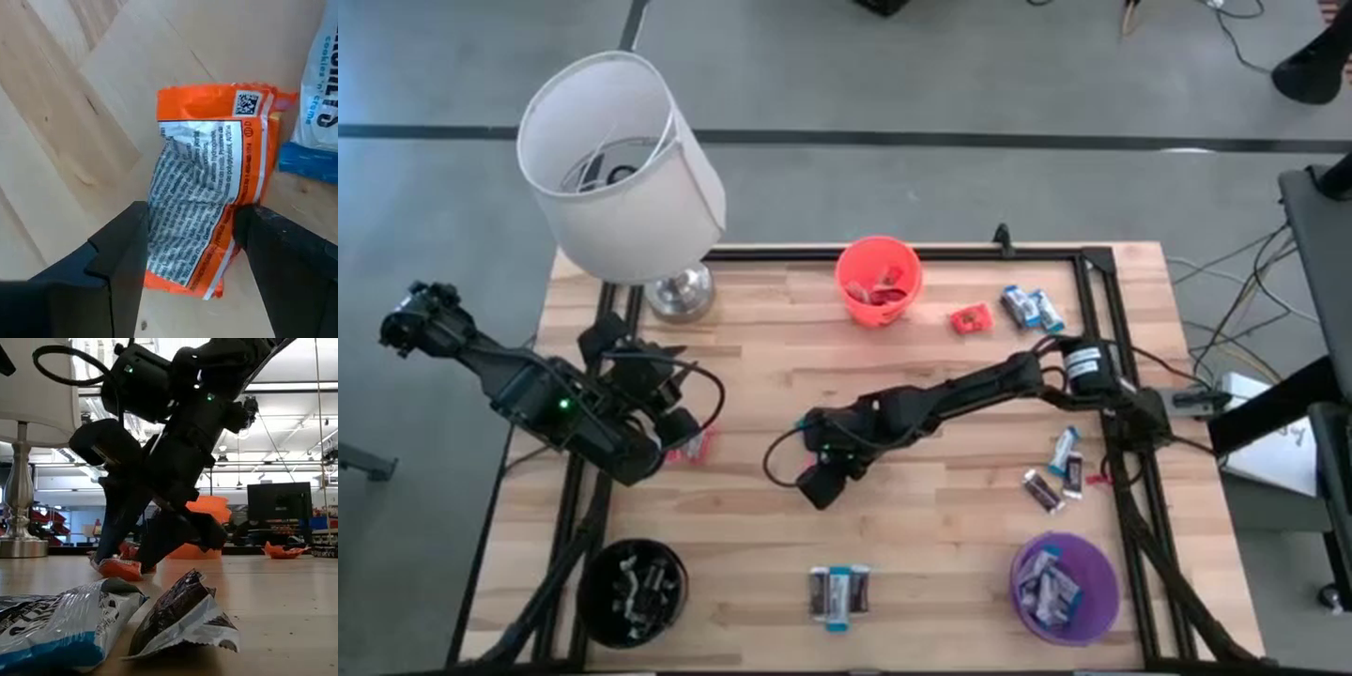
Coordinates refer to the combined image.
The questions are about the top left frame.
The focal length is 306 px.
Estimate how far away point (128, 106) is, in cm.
10.8
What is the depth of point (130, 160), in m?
0.111
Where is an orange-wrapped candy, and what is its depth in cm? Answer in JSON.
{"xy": [200, 179], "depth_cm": 9.1}
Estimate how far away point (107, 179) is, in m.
0.118
